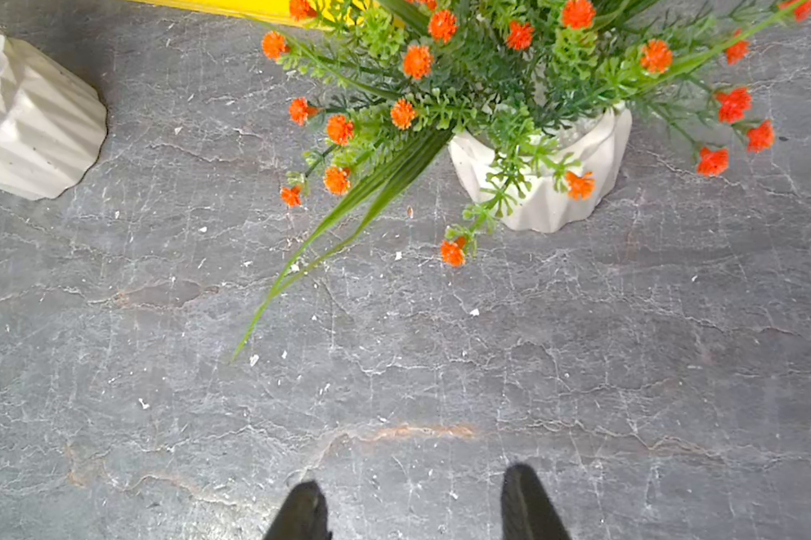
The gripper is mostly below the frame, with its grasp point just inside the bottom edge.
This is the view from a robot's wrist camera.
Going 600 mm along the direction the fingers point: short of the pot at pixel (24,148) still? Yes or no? no
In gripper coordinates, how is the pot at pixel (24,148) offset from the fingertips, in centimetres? 24.3 cm to the left, then 3.4 cm down, then 26.6 cm forward
